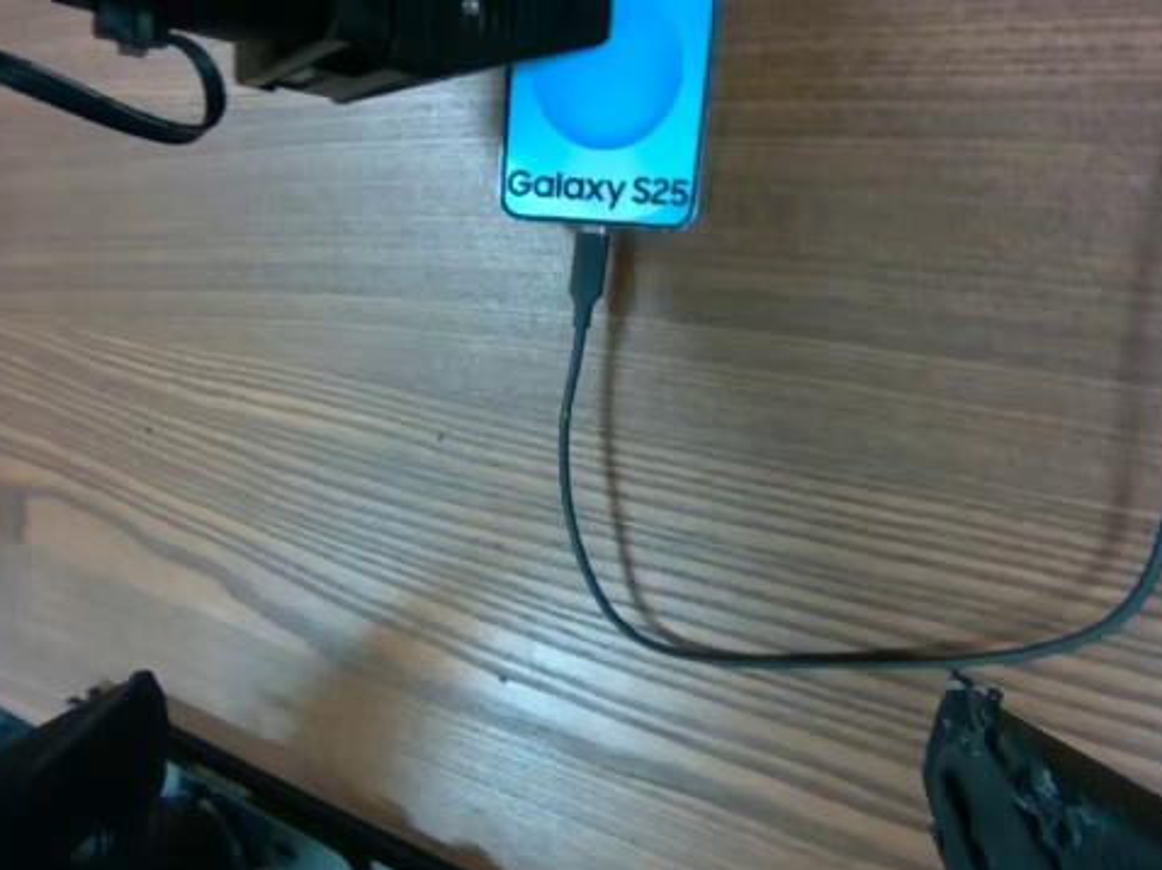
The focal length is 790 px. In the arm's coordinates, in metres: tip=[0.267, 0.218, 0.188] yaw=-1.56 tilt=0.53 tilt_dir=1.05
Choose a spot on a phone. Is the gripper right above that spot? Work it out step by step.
Phone: pixel (608, 105)
Going straight down, the gripper lands at: (816, 451)
Offset right in the image ≈ -0.073 m
Offset up in the image ≈ 0.117 m
Image right, in the arm's axes = (cos(yaw), sin(yaw)) = (cos(-1.56), sin(-1.56)) = (0.011, -1.000)
Image up, in the arm's axes = (-sin(yaw), cos(yaw)) = (1.000, 0.011)
Move = offset right * image right + offset up * image up = -0.073 * (0.011, -1.000) + 0.117 * (1.000, 0.011) = (0.116, 0.074) m
New position = tip + move = (0.267, 0.218) + (0.116, 0.074) = (0.383, 0.292) m
Distance to move = sqrt(0.116^2 + 0.074^2) = 0.138 m
Lined up (within 0.02 m)? 0.138 >= 0.02, so no
